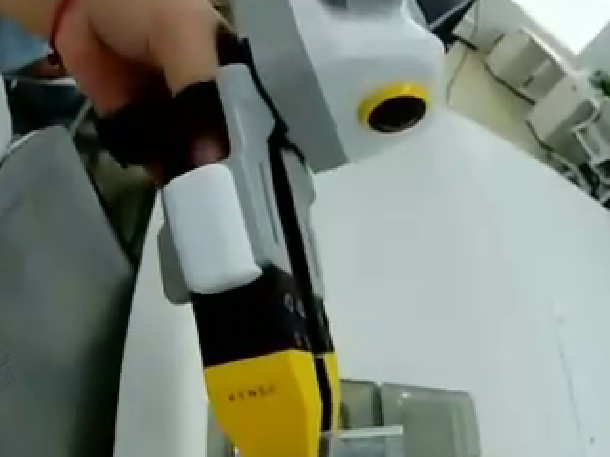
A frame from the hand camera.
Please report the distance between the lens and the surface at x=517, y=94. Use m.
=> 4.14m
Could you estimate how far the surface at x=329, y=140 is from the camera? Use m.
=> 0.16m
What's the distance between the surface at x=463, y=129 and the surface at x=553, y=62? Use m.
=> 4.00m
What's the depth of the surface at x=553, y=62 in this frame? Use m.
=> 3.56m
